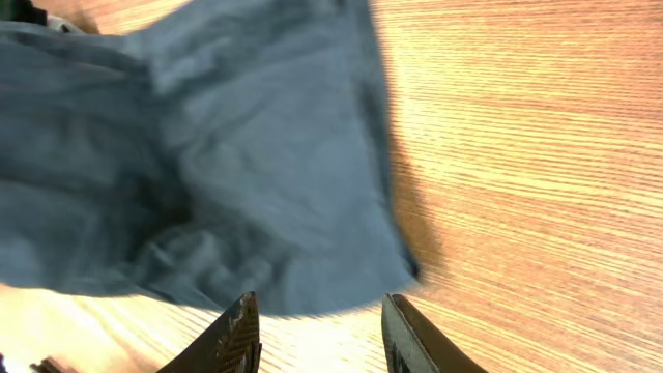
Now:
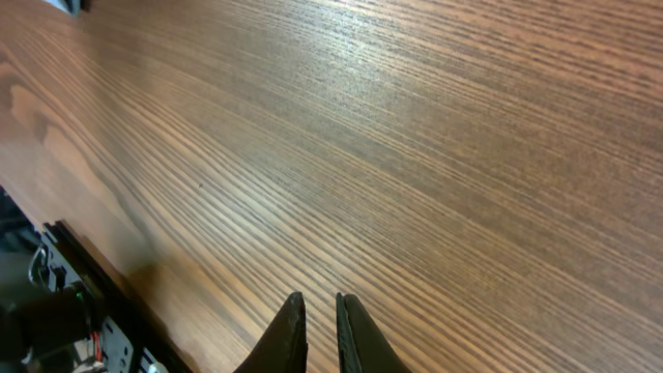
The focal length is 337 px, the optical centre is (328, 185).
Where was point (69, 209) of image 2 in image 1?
[55, 345]
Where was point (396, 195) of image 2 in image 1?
[307, 269]
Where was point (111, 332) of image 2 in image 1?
out of view
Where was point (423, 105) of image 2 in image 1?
[309, 203]
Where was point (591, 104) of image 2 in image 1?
[399, 185]
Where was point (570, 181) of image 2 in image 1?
[403, 236]
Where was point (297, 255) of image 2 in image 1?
hidden
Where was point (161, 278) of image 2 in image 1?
out of view
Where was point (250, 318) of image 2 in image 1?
out of view
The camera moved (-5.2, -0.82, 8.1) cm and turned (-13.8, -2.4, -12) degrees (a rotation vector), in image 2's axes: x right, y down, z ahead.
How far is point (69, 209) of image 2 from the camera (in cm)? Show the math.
Same point in image 1: (55, 345)
Lens distortion: small
With the camera's turn undone = (55, 345) rotated by (13.8, 2.4, 12) degrees = (76, 200)
Disparity in y = 200 - 209 = -9 px, too small to triangulate
Estimated depth ≈ 43.9 cm
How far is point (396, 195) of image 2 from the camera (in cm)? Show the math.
Same point in image 1: (307, 269)
Lens distortion: small
With the camera's turn undone = (307, 269) rotated by (13.8, 2.4, 12) degrees = (313, 182)
Disparity in x = 313 - 396 = -83 px
Pixels from centre = 313 - 328 = -15 px
Depth = (focal length · move right - pixels from centre · move ahead) / disparity = (337 · (-5.2) - (-15) · 8.1) / (-83) = (-1752.4 - (-121.5)) / (-83) = -1630.9 / (-83) = 19.6 cm
